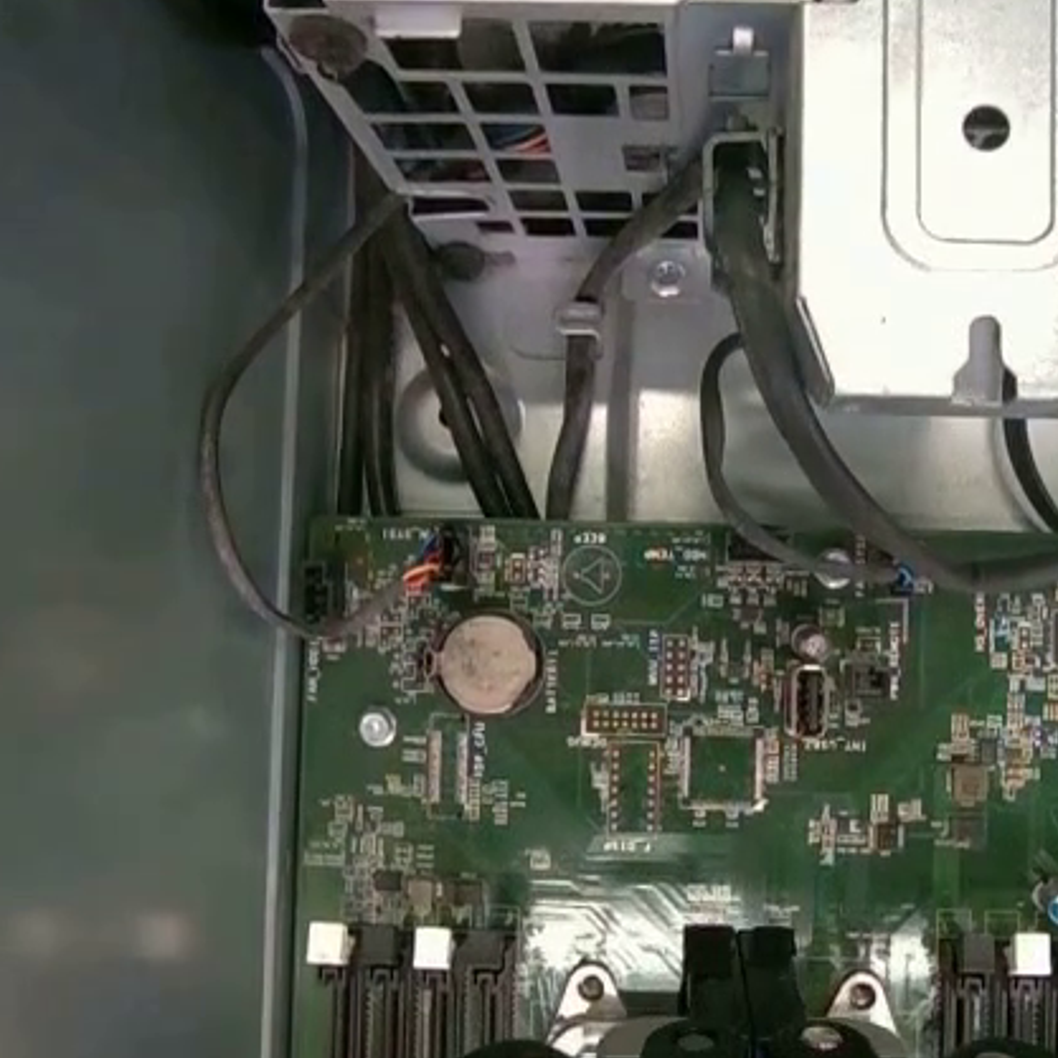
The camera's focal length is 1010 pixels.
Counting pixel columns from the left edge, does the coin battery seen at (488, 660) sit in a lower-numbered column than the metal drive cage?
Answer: Yes.
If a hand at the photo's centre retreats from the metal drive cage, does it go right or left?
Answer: Left.
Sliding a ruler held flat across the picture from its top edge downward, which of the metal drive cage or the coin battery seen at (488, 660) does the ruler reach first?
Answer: The metal drive cage.
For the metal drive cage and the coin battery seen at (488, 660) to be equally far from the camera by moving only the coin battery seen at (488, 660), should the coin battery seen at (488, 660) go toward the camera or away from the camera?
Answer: Toward the camera.
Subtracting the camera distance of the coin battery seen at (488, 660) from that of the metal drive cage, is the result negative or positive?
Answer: Negative.
